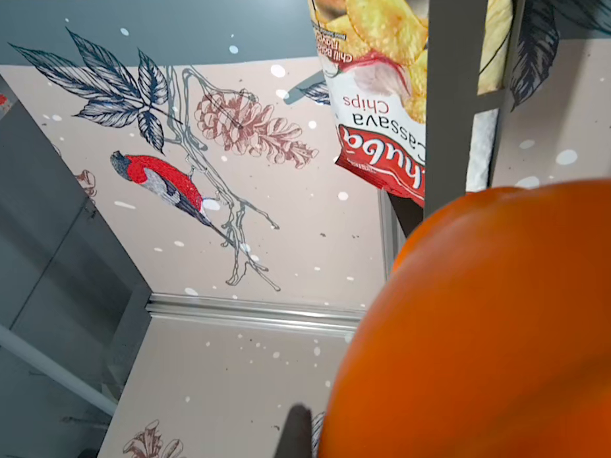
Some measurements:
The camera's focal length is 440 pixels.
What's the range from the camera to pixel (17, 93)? 62.6 cm
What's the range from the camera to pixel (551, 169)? 53.6 cm
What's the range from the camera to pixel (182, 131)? 62.0 cm
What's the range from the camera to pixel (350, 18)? 31.2 cm
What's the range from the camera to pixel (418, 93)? 31.5 cm
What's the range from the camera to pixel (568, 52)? 41.7 cm
